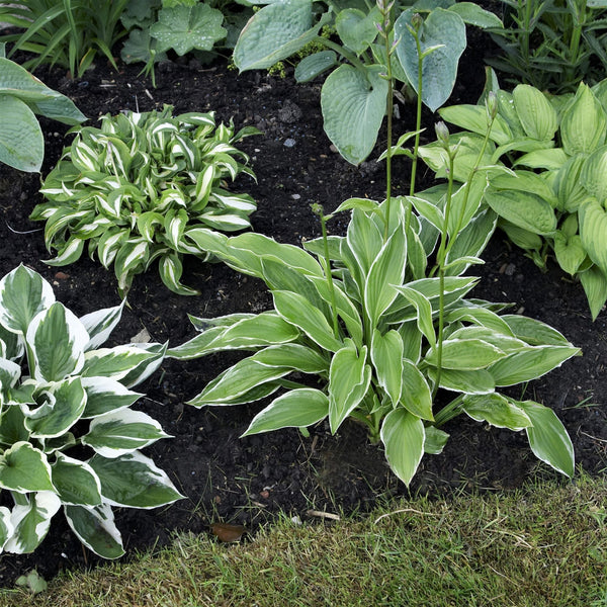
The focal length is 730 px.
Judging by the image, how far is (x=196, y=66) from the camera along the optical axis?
355 centimetres

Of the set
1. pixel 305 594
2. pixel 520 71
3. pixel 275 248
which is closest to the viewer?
pixel 305 594

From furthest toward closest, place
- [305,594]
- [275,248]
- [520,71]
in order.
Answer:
[520,71] → [275,248] → [305,594]

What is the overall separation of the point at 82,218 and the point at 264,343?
96 cm

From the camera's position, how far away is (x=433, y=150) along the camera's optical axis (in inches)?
110

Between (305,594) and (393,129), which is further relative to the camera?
(393,129)

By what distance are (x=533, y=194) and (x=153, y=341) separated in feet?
4.81

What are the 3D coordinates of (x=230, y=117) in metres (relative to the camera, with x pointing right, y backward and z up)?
(-0.33, -3.31, 0.84)

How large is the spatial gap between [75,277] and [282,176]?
95 cm

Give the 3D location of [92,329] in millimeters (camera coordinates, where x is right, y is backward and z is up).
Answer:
(-724, -2510, -89)

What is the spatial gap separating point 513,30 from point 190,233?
1.49 metres

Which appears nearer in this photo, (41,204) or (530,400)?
(530,400)

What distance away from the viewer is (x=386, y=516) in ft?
7.36

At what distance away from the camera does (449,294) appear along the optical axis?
236 centimetres

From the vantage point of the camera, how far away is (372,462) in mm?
2371

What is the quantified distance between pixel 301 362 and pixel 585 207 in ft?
3.58

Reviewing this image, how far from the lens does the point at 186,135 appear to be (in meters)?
2.88

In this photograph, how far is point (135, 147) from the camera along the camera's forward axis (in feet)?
9.25

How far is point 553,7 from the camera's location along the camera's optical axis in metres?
2.87

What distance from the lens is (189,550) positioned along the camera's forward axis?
223cm

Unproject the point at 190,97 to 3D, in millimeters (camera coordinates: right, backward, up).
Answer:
(-523, -3393, 955)

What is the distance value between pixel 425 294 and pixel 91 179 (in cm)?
132
